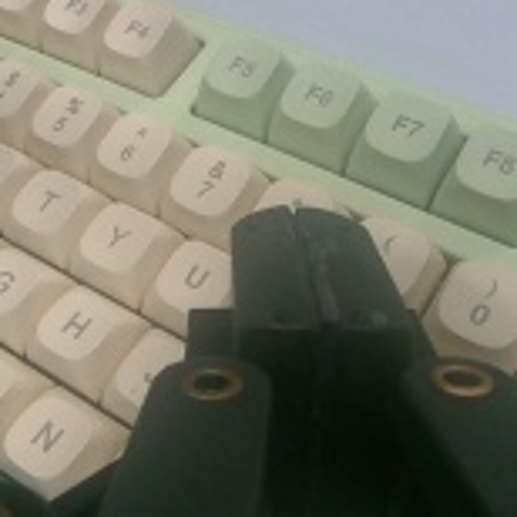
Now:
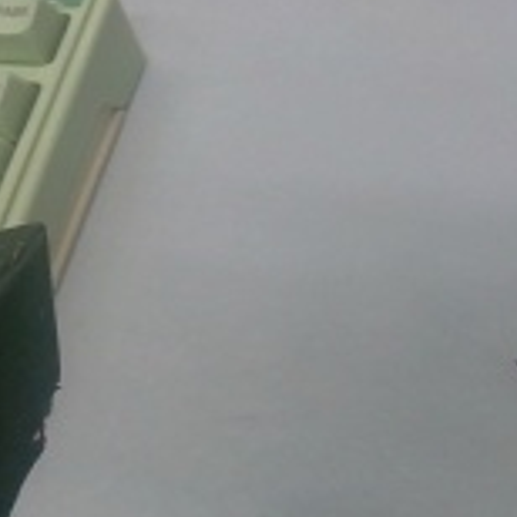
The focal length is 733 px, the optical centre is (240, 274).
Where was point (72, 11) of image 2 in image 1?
out of view
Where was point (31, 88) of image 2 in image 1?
out of view
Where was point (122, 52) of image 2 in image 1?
out of view
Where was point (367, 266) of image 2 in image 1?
out of view
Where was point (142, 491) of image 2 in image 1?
out of view
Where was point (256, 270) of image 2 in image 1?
out of view
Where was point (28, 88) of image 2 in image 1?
out of view
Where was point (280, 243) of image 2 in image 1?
out of view
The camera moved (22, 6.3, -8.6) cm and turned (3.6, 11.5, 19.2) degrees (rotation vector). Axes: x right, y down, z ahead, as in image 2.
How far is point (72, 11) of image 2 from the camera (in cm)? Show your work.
Same point in image 1: out of view, so can't triangulate
Depth ≈ 20.9 cm
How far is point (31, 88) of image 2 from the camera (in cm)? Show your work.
Same point in image 1: out of view, so can't triangulate
Depth ≈ 19.3 cm
